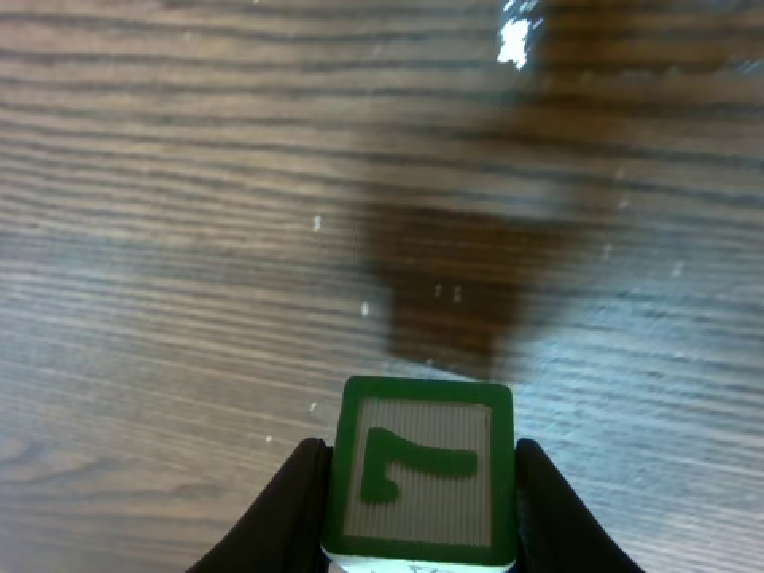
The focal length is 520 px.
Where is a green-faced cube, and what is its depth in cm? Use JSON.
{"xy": [420, 502], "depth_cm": 7.6}
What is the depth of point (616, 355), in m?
0.108
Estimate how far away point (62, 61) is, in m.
0.110
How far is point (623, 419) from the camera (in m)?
0.115
